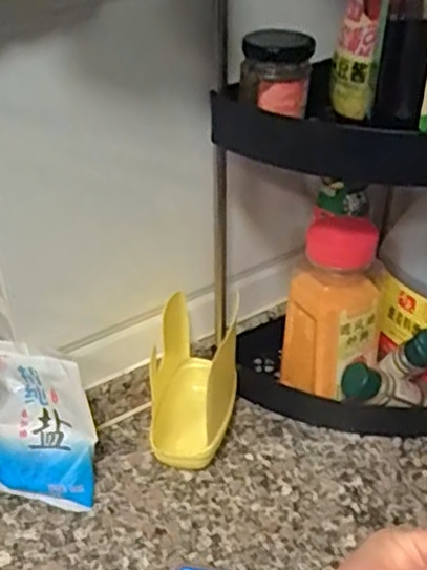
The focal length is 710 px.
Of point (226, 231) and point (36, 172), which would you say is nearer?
point (36, 172)

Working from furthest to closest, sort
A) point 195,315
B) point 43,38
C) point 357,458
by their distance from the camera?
point 195,315 → point 357,458 → point 43,38

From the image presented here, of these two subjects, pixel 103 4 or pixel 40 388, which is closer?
pixel 103 4

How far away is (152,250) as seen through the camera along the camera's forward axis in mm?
727

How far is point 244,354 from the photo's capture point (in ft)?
2.780

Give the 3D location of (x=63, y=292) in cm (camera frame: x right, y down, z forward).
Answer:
(-14.6, 0.8, 69.2)

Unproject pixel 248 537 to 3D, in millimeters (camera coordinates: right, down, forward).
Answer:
(33, 234, 633)

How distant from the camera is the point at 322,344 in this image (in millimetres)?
720

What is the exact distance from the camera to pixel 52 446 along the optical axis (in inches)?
26.79

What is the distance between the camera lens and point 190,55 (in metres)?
0.666

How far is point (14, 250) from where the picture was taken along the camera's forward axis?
643 mm

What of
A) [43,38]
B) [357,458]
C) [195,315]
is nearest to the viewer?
[43,38]

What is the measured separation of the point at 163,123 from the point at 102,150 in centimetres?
6.1

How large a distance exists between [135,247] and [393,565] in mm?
454

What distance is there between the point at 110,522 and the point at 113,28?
16.82 inches

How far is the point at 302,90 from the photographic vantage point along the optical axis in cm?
66.3

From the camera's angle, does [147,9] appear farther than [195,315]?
No

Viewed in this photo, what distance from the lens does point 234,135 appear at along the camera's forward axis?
27.33 inches

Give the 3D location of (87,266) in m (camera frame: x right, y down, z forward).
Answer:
(-0.122, -0.017, 0.693)

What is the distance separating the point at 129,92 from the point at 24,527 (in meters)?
0.407

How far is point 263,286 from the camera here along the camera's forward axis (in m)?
0.859

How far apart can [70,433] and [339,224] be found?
0.329 m

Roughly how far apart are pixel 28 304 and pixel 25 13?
249 mm
